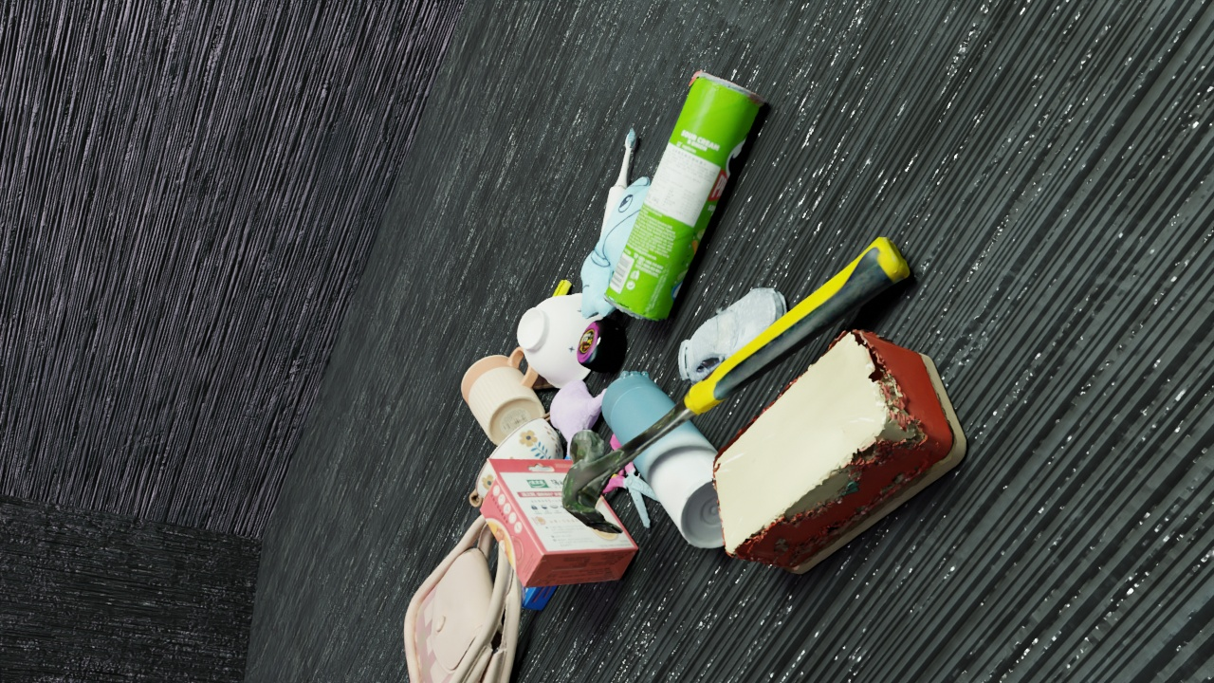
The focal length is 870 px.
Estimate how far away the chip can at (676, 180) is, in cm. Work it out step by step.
Edge pixels: (733, 83), (628, 314)
True size across the line of sight ~ 24.7 cm
Size in the image = sqrt((733 - 628)**2 + (314 - 83)**2) = 254 px
Depth = focal length * true size / size in the image = 870 * 24.7 / 254 = 84.6 cm
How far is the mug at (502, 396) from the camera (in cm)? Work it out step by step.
Edge pixels: (482, 358), (524, 425)
True size across the line of sight ~ 10.1 cm
Size in the image = sqrt((524 - 482)**2 + (425 - 358)**2) = 79 px
Depth = focal length * true size / size in the image = 870 * 10.1 / 79 = 111.2 cm
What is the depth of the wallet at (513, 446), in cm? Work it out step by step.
Edge pixels: (469, 498), (561, 444)
True size across the line of sight ~ 12.9 cm
Size in the image = sqrt((561 - 469)**2 + (498 - 444)**2) = 107 px
Depth = focal length * true size / size in the image = 870 * 12.9 / 107 = 104.9 cm
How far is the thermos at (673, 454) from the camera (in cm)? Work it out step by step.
Edge pixels: (606, 388), (722, 545)
True size across the line of sight ~ 16.9 cm
Size in the image = sqrt((722 - 606)**2 + (545 - 388)**2) = 195 px
Depth = focal length * true size / size in the image = 870 * 16.9 / 195 = 75.4 cm
